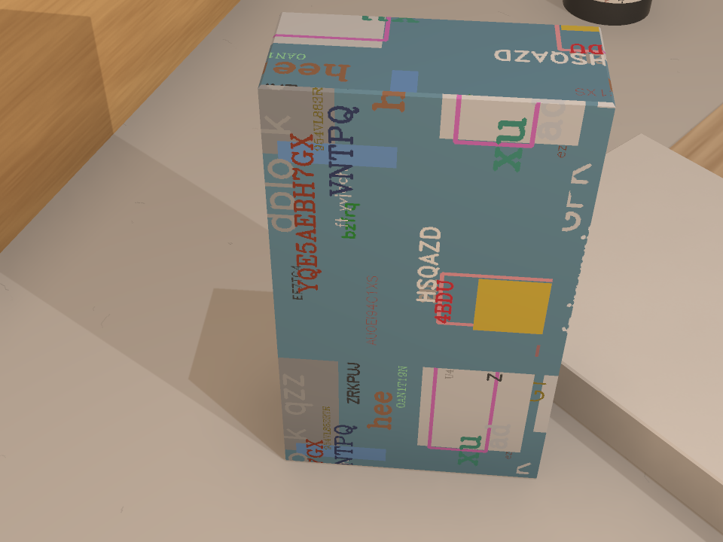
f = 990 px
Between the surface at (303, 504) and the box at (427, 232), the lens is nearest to the box at (427, 232).
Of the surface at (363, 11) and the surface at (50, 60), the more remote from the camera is the surface at (363, 11).
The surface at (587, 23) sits 61.3 cm from the camera.
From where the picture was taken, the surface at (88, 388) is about 39.3 cm away.
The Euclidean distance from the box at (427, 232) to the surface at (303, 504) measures 12.3 cm.
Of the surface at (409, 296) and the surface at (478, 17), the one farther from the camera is the surface at (478, 17).
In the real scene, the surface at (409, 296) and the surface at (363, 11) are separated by 36.1 cm, point to point.
